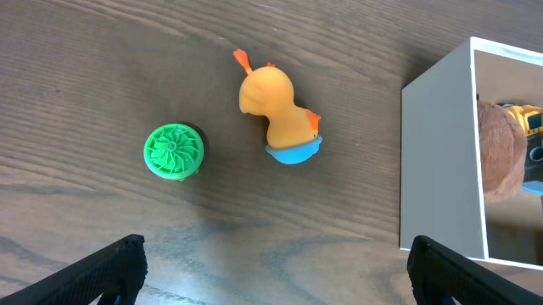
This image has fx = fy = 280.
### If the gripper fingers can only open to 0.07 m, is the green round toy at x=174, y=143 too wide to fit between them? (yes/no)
no

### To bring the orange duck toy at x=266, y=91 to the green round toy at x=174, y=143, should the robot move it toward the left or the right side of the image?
left

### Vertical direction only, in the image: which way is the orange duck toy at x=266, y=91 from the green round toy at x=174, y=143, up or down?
up

